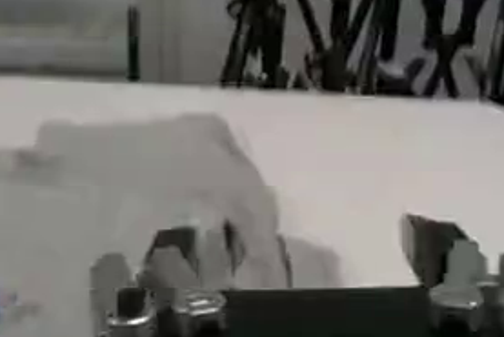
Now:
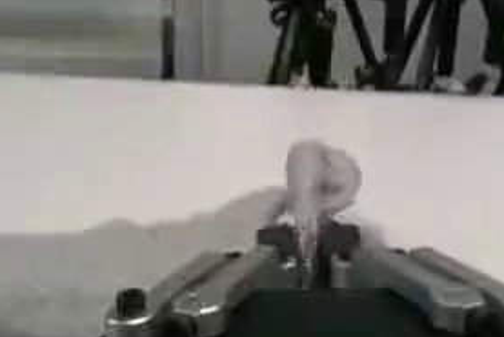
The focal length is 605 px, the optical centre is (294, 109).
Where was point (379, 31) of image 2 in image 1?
[326, 22]
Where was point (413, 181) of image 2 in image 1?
[330, 176]
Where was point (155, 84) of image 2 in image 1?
[123, 86]
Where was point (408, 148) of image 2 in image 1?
[330, 147]
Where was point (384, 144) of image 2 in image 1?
[312, 144]
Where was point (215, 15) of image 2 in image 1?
out of view
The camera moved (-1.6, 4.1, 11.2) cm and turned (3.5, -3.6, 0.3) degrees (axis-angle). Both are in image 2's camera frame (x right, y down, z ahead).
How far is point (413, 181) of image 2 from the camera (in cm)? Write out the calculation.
Same point in image 1: (330, 176)
Lens distortion: small
With the camera's turn undone = (330, 176) rotated by (-3.5, 3.6, -0.3) degrees = (369, 214)
Shift in x = 369 - 413 = -44 px
Pixels from centre = 369 - 294 = 75 px
Depth = (focal length * move right - pixels from centre * move ahead) / shift = (605 * (-1.6) - 75 * 11.2) / (-44) = (-968 - 840) / (-44) = -1808 / (-44) = 41.1 cm
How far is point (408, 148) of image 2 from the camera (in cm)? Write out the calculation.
Same point in image 1: (330, 147)
Lens distortion: small
With the camera's turn undone = (330, 147) rotated by (-3.5, 3.6, -0.3) degrees = (369, 184)
Shift in x = 369 - 408 = -39 px
Pixels from centre = 369 - 294 = 75 px
Depth = (focal length * move right - pixels from centre * move ahead) / shift = (605 * (-1.6) - 75 * 11.2) / (-39) = (-968 - 840) / (-39) = -1808 / (-39) = 46.4 cm
